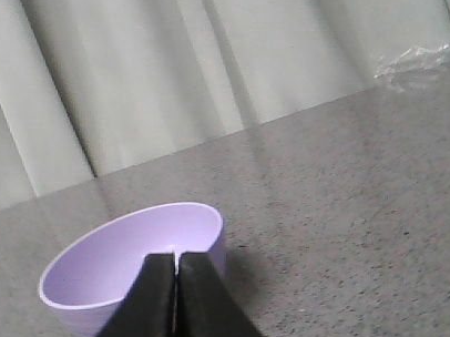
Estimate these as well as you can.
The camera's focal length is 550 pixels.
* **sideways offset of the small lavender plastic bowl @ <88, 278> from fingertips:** Left by 0.07m
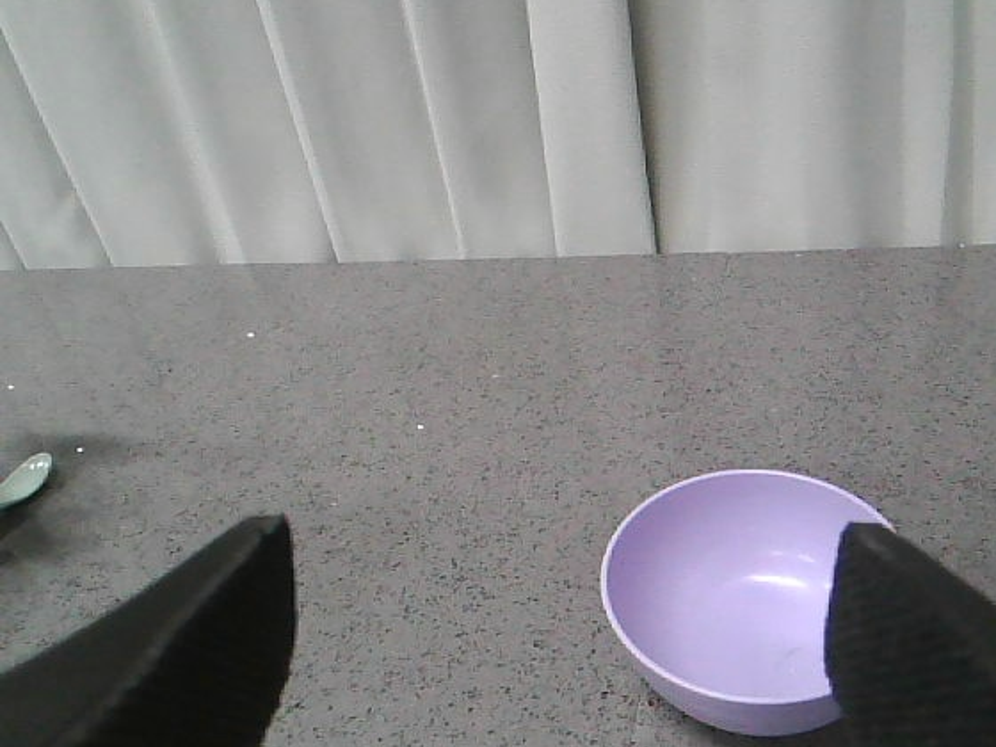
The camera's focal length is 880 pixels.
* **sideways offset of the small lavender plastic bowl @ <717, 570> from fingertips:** Right by 0.08m
